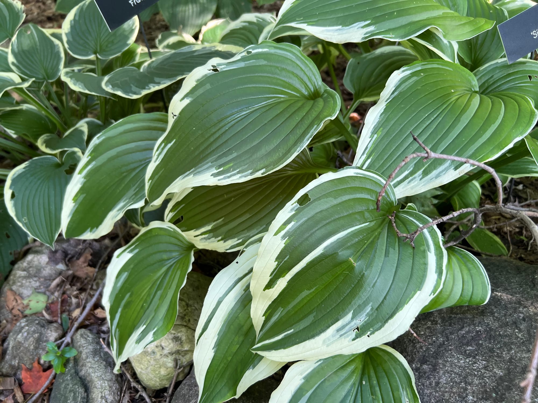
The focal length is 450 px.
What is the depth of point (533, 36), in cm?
57.1
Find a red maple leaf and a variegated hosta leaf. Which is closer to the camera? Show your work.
Red maple leaf: at (34, 378), depth ≈ 70.2 cm
Variegated hosta leaf: at (340, 270), depth ≈ 46.2 cm
Compare the depths: 46.2 < 70.2
Closer to the camera: variegated hosta leaf
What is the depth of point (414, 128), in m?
0.521
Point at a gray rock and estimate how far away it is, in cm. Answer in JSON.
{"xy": [175, 339], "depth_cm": 66.5}
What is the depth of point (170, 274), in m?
0.616
